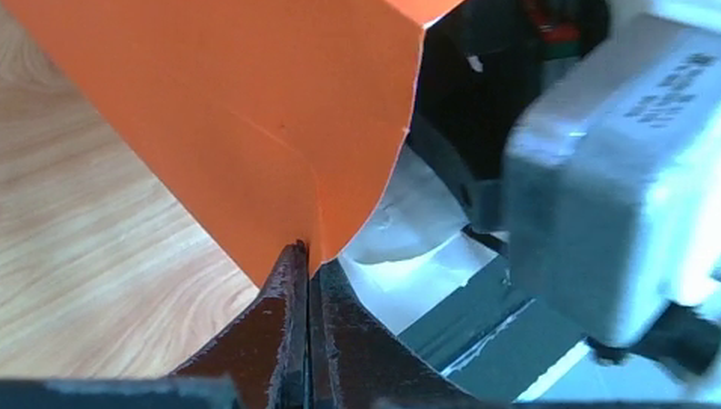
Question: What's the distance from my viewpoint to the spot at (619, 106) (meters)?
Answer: 0.101 m

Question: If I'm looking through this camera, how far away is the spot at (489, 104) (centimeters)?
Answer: 18.5 cm

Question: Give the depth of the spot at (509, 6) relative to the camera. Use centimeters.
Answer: 15.1 cm

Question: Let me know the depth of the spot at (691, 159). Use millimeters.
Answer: 91 mm

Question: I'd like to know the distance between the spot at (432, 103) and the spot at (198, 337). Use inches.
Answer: 8.2 in

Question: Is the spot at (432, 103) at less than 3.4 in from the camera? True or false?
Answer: False

